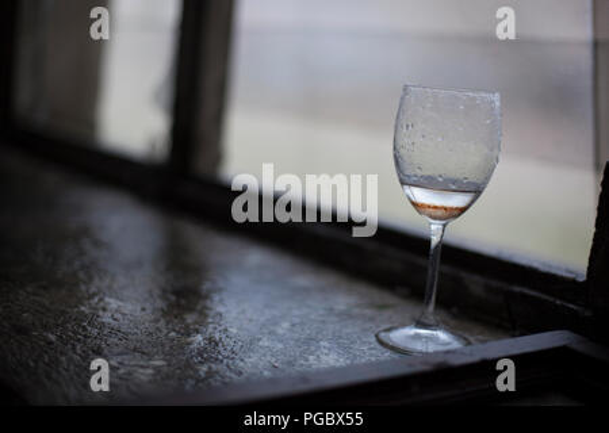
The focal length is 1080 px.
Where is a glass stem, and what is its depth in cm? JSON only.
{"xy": [432, 276], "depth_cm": 73.8}
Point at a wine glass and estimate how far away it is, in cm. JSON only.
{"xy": [441, 183], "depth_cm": 69.9}
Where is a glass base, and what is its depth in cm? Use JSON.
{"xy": [420, 338], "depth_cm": 75.0}
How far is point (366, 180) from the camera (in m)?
1.119
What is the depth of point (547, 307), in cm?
78.9
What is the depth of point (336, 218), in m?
1.024
